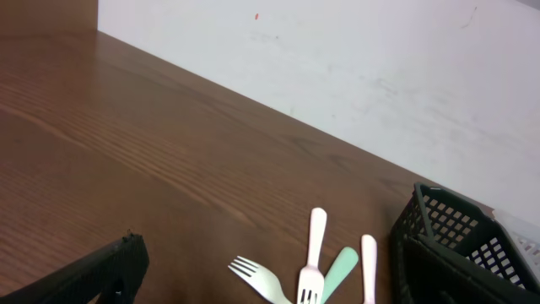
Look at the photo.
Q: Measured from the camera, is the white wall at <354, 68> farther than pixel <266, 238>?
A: yep
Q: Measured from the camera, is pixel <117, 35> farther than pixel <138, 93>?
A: yep
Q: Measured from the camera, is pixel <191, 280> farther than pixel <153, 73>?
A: nope
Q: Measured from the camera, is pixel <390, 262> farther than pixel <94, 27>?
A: nope
